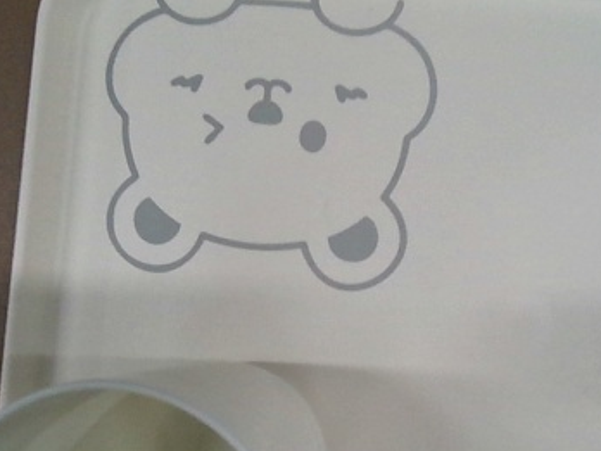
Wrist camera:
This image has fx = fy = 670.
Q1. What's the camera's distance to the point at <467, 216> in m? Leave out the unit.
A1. 0.201

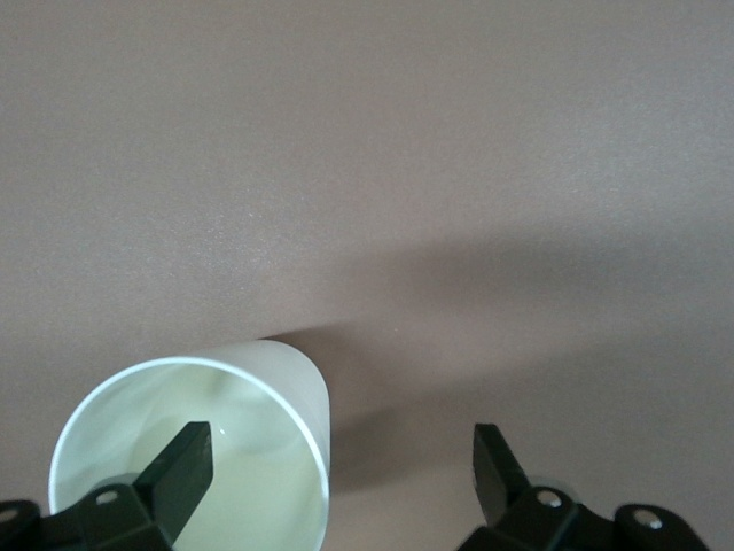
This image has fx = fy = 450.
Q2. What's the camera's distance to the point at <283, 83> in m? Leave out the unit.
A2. 0.195

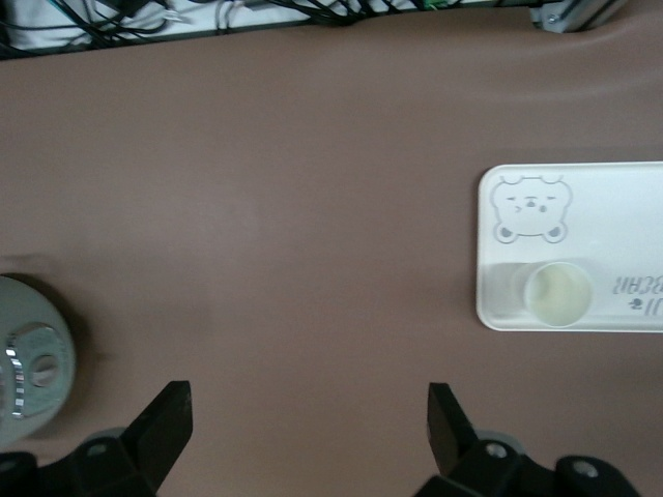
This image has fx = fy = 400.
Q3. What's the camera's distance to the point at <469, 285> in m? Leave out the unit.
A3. 0.548

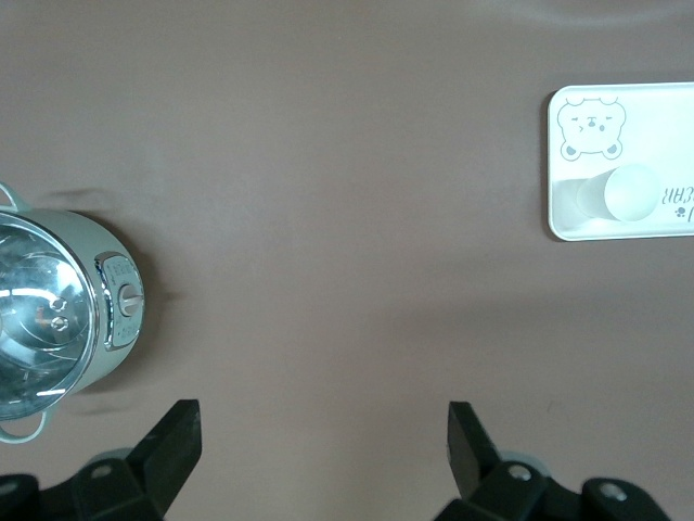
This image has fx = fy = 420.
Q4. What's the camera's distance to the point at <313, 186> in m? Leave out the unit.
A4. 0.603

